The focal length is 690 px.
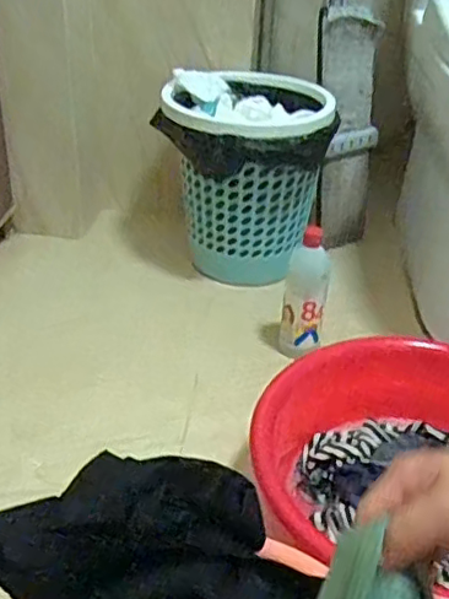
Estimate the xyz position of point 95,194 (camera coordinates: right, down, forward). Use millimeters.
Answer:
(-228, -185, 1251)

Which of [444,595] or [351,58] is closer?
[444,595]

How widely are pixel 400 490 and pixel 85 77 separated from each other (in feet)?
3.217

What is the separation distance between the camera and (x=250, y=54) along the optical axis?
1.221m

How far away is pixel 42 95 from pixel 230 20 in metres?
0.336

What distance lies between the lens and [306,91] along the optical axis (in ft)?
3.730

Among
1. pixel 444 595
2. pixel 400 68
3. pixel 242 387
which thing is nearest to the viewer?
pixel 444 595

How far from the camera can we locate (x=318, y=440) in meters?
0.818

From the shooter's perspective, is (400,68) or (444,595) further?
(400,68)

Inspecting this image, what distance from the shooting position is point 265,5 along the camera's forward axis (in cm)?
121.9

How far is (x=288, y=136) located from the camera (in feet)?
3.217

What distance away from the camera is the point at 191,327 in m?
1.064

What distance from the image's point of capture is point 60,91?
116.3cm

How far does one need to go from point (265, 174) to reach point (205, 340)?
260 mm

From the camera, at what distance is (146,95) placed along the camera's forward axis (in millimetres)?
1219

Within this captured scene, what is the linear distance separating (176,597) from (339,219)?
2.858 ft

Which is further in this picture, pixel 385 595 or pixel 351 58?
pixel 351 58

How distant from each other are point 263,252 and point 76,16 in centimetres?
47.0

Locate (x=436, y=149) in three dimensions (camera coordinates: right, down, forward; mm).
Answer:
(310, -219, 1002)

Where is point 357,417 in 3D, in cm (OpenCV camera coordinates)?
(16.3, 14.5, 83.3)

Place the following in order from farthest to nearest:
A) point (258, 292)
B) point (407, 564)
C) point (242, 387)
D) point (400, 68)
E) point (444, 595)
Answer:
point (400, 68) > point (258, 292) > point (242, 387) > point (444, 595) > point (407, 564)

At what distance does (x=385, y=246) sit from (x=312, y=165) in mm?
309

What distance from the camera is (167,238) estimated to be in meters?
1.319
